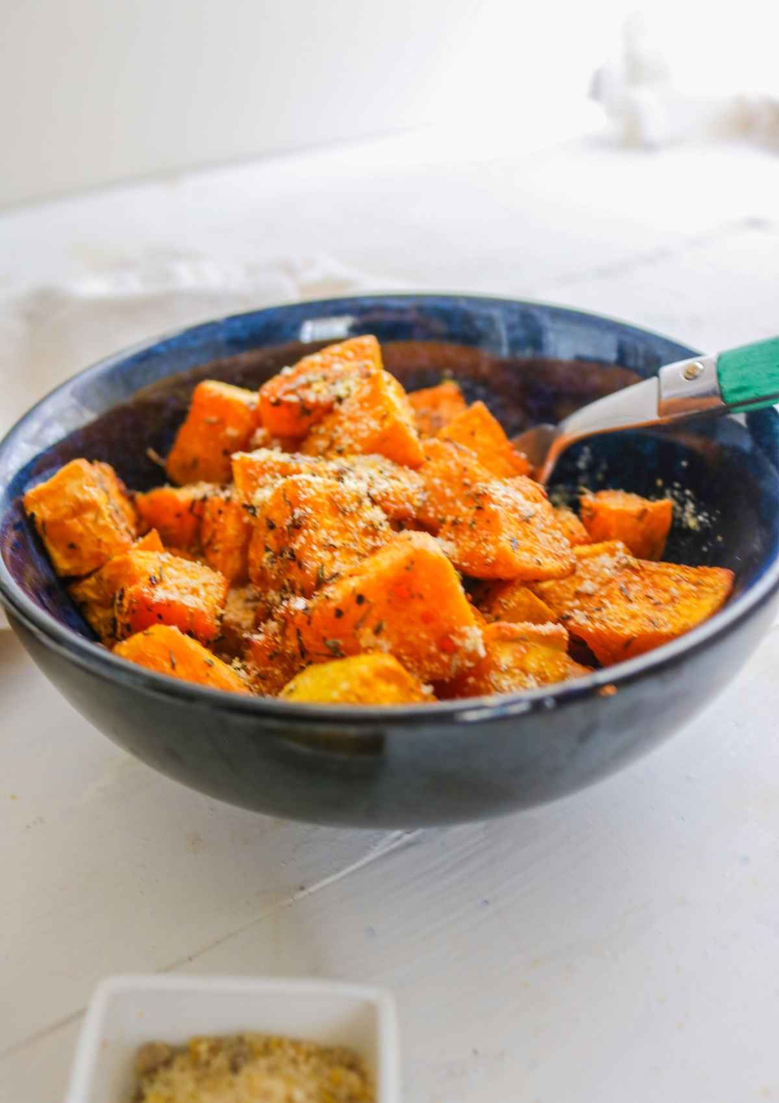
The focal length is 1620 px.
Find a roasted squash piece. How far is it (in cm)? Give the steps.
Location: (395, 612)
Edge pixels: (291, 614), (472, 610)
Apparent size = sqrt((472 - 291)^2 + (614 - 610)^2) = 181 px
True size ≈ 3.8 cm
Distance = focal length * true size / apparent size = 1620 * 3.8 / 181 = 34.0 cm
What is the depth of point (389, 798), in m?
0.31
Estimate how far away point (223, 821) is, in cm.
36.1
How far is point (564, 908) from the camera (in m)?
0.34
